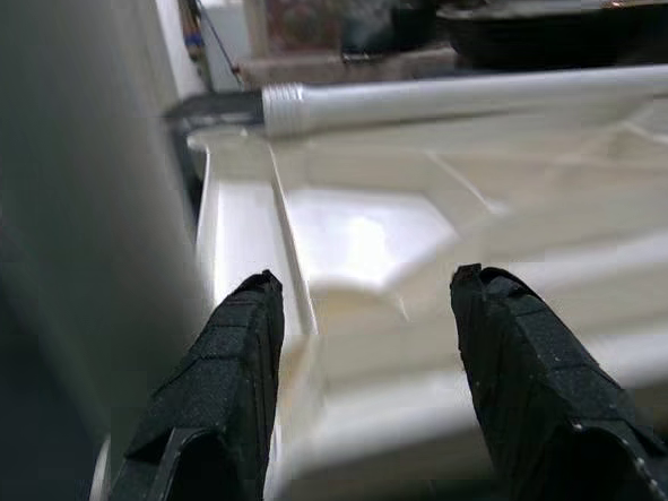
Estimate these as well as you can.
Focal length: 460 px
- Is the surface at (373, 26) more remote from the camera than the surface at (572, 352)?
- Yep
